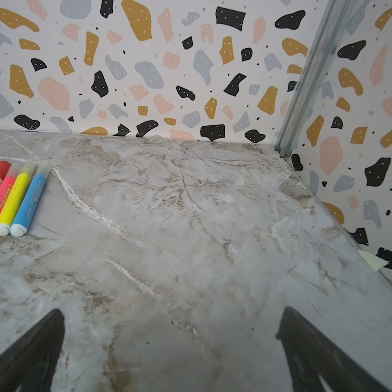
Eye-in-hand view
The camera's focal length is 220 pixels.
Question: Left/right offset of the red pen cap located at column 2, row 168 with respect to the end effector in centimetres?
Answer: left by 23.7

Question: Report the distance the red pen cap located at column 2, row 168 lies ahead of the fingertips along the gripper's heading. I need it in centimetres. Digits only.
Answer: 23.3

